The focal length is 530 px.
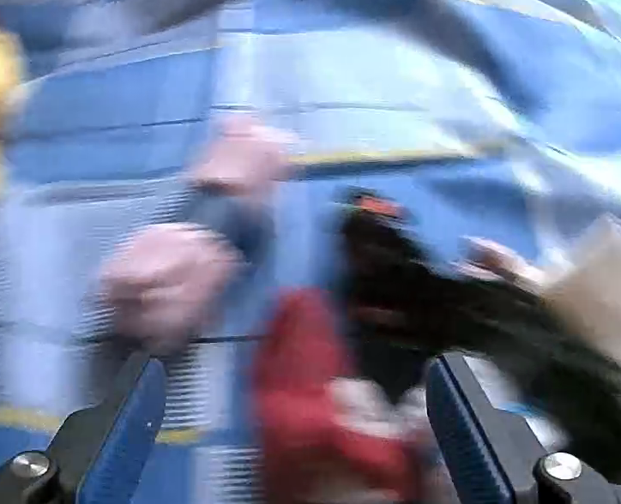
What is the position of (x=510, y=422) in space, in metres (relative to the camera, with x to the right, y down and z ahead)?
(0.038, 0.033, 0.091)

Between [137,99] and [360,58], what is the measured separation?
16.4 centimetres

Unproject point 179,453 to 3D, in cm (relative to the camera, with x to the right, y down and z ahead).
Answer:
(-5.3, 8.4, 20.3)

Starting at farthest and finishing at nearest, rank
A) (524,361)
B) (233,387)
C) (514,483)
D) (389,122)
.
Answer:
1. (389,122)
2. (233,387)
3. (524,361)
4. (514,483)

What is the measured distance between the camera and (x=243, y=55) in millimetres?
374

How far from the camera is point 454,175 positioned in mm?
293

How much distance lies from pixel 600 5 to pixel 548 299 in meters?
0.380

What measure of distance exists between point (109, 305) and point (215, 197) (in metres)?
0.070

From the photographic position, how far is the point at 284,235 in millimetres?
273

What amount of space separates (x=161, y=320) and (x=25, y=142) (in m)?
0.206

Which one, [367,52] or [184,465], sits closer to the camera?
[184,465]

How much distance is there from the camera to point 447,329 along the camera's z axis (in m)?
0.201

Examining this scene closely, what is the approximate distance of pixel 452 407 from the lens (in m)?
0.100

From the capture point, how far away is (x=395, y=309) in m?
0.212

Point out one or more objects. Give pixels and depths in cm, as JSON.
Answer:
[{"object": "checked cloth", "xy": [607, 153], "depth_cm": 30.1}, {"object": "red sock", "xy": [324, 428], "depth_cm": 16.9}]

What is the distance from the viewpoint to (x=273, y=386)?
0.199 metres

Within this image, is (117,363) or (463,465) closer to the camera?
(463,465)

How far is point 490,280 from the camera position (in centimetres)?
20.6
